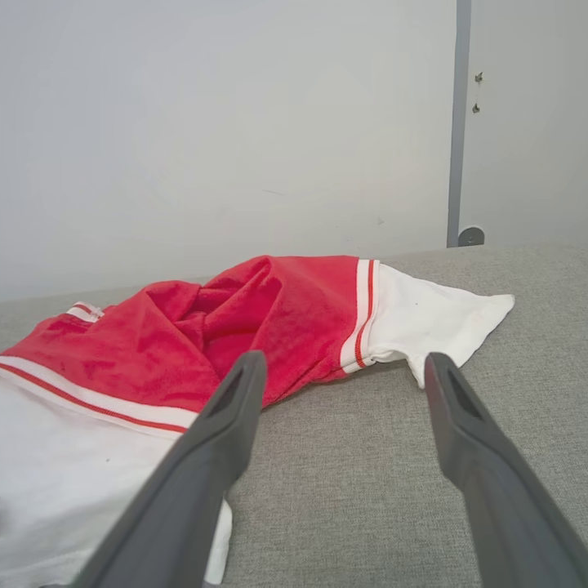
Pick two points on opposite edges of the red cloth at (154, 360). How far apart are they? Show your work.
Real span ≈ 20.2 cm
Endpoints: (35, 392), (372, 303)
Span in pixels = √((372 − 35)² + (392 − 303)²) = 349 px
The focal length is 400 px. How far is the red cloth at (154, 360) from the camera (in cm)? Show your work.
Depth = focal length × real span ÷ span in pixels = 400 × 20.2 ÷ 349 = 23.2 cm
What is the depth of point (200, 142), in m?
0.52
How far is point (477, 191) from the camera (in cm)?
61.8
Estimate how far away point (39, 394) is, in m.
0.20
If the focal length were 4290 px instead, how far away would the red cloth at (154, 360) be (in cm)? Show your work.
Depth = focal length × real span ÷ span in pixels = 4290 × 20.2 ÷ 349 = 248.3 cm
